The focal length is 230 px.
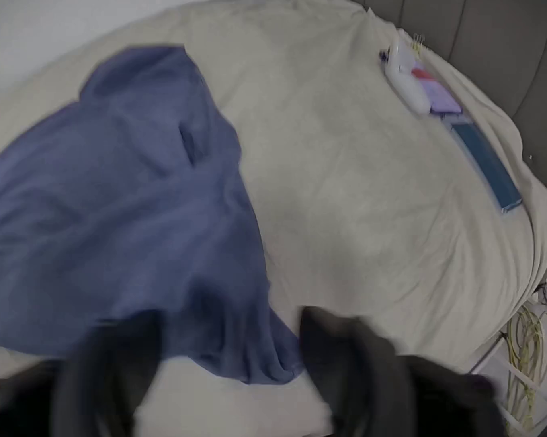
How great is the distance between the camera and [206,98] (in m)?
0.252

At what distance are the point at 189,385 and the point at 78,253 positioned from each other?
0.560 feet

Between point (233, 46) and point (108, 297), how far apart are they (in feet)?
1.336

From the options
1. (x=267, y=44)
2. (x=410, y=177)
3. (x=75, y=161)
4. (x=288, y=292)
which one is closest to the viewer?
(x=288, y=292)

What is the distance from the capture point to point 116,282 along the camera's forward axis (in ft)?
0.554

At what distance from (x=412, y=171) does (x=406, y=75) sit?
0.167m

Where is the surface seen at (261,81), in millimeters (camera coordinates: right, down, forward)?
(-9, -173, 256)

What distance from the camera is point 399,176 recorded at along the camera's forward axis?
0.659 ft

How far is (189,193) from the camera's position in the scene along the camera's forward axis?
207mm

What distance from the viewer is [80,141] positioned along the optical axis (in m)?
0.239

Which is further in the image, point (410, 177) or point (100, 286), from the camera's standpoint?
point (410, 177)

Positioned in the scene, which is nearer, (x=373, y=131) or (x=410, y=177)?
(x=410, y=177)

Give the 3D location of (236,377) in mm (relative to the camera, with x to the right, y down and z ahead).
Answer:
(-19, 101, 121)

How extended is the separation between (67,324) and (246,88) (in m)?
0.331

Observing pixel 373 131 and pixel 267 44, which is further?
pixel 267 44

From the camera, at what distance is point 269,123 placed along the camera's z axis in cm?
22.3

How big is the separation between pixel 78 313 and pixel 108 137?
23.1 cm

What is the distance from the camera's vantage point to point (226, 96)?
243 millimetres

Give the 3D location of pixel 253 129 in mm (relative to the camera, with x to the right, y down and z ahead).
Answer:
(-19, -90, 219)

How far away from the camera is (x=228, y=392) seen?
0.123 metres

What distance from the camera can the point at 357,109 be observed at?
240mm

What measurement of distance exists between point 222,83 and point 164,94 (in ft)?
0.283

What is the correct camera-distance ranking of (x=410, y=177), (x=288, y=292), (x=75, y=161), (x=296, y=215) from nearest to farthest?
(x=288, y=292) < (x=296, y=215) < (x=410, y=177) < (x=75, y=161)
